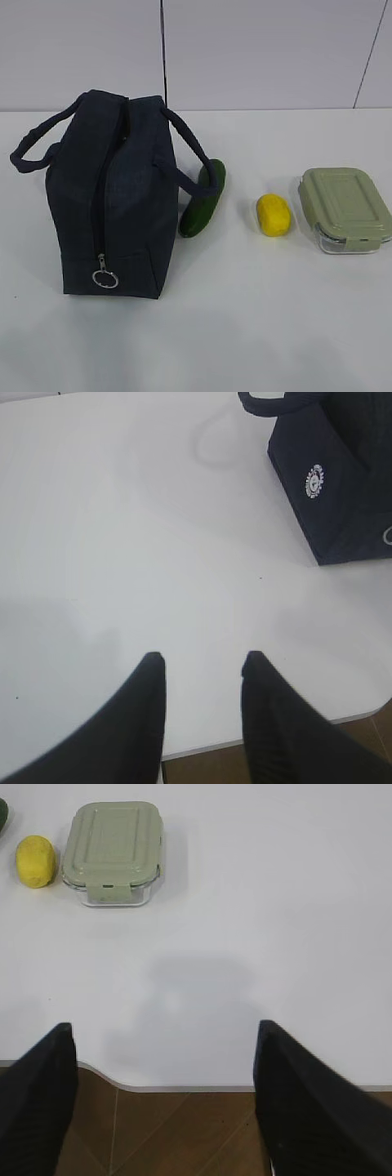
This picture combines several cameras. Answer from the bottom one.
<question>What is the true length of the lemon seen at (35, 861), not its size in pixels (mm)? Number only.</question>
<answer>65</answer>
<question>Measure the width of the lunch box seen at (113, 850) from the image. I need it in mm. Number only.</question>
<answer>108</answer>
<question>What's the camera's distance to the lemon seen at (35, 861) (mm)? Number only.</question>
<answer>464</answer>
